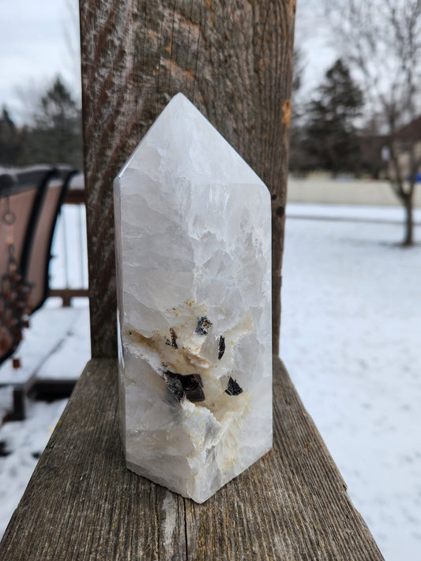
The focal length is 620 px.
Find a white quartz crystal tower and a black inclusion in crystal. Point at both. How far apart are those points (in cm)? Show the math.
White quartz crystal tower: at (193, 305), depth ≈ 22.3 cm
Black inclusion in crystal: at (185, 386), depth ≈ 23.0 cm
Offset across the image ≈ 3.0 cm
Depth offset = 23.0 − 22.3 = 0.7 cm
Distance = √(offset across the image² + depth offset²) = √(3.0² + 0.7²) = 3.1 cm
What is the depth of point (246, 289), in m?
0.24
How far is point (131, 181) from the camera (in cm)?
21.9
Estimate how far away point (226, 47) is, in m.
0.30
